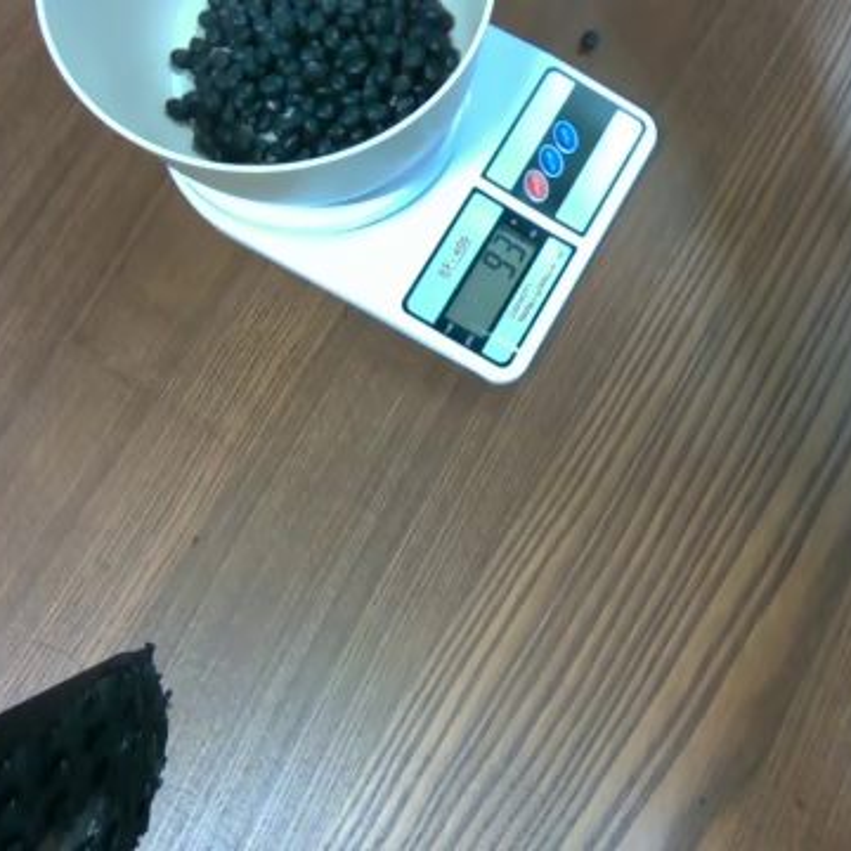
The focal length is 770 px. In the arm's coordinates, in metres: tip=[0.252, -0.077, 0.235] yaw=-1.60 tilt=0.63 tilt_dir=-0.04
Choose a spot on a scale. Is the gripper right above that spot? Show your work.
Scale: pixel (455, 251)
Going straight down, the gripper lands at: (532, 600)
Offset right in the image ≈ -0.036 m
Offset up in the image ≈ 0.153 m
Image right, in the arm's axes = (cos(yaw), sin(yaw)) = (cos(-1.60), sin(-1.60)) = (-0.029, -1.000)
Image up, in the arm's axes = (-sin(yaw), cos(yaw)) = (1.000, -0.029)
Move = offset right · image right + offset up · image up = -0.036 · (-0.029, -1.000) + 0.153 · (1.000, -0.029) = (0.154, 0.032) m
Goal = tip + move = (0.252, -0.077) + (0.154, 0.032) = (0.406, -0.045) m
Length of the move = √(0.154² + 0.032²) = 0.157 m
Lined up (within 0.02 m)? 0.157 ≥ 0.02, so no
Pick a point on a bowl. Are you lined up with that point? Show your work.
Bowl: pixel (114, 36)
Going straight down, the gripper lands at: (532, 600)
Offset right in the image ≈ -0.170 m
Offset up in the image ≈ 0.221 m
Image right, in the arm's axes = (cos(yaw), sin(yaw)) = (cos(-1.60), sin(-1.60)) = (-0.029, -1.000)
Image up, in the arm's axes = (-sin(yaw), cos(yaw)) = (1.000, -0.029)
Move = offset right · image right + offset up · image up = -0.170 · (-0.029, -1.000) + 0.221 · (1.000, -0.029) = (0.226, 0.164) m
Goal = tip + move = (0.252, -0.077) + (0.226, 0.164) = (0.478, 0.087) m
Length of the move = √(0.226² + 0.164²) = 0.279 m
Lined up (within 0.02 m)? 0.279 ≥ 0.02, so no
